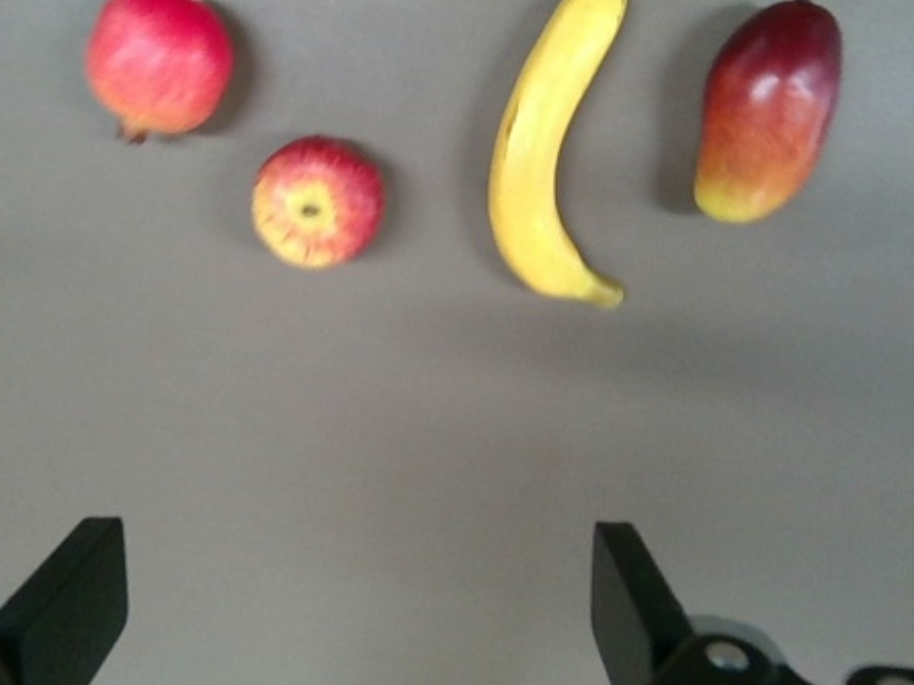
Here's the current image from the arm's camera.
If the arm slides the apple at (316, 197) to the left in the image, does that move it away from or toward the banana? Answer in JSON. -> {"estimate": "away from"}
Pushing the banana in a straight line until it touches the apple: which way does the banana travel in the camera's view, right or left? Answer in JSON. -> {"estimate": "left"}
